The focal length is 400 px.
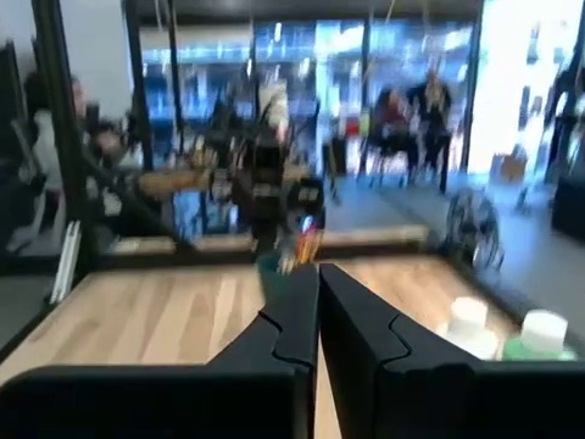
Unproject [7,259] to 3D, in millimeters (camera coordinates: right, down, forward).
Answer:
(-583, 81, 798)

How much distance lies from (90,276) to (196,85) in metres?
3.548

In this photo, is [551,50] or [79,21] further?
[551,50]

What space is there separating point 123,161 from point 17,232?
1274 mm

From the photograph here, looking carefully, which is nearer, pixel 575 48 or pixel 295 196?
pixel 295 196

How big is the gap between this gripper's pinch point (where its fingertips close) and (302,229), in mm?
525

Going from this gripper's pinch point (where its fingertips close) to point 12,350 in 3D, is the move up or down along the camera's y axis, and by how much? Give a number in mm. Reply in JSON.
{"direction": "down", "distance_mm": 165}

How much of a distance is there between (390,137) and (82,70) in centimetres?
335.8

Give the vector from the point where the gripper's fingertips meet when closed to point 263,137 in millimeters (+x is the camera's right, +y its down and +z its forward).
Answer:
(-57, -153, 543)

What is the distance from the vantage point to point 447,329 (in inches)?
12.85

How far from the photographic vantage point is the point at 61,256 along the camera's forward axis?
2.389 feet

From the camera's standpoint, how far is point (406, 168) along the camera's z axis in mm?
4639

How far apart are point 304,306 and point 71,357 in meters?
0.569

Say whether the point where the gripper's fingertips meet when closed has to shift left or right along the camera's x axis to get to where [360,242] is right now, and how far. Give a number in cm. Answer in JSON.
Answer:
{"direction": "right", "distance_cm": 14.1}

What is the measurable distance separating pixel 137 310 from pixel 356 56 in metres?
4.187

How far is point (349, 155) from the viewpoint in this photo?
459.3 cm

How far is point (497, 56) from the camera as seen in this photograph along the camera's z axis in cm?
426.7

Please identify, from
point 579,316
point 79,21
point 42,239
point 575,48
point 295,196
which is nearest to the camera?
point 295,196

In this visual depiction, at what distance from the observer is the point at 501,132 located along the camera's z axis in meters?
4.478

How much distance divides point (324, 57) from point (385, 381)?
14.951 feet

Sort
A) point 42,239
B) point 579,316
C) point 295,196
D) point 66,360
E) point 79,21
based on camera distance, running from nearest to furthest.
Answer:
point 66,360 < point 295,196 < point 42,239 < point 79,21 < point 579,316

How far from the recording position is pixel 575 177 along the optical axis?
3336 millimetres

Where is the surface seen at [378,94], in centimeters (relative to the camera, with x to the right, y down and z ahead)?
(95.4, -138.7, 437.8)

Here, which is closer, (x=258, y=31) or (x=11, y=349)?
(x=11, y=349)

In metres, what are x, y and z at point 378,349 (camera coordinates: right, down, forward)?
(0.014, 0.021, 0.064)

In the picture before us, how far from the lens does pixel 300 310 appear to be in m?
0.076

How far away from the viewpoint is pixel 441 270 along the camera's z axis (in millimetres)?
780
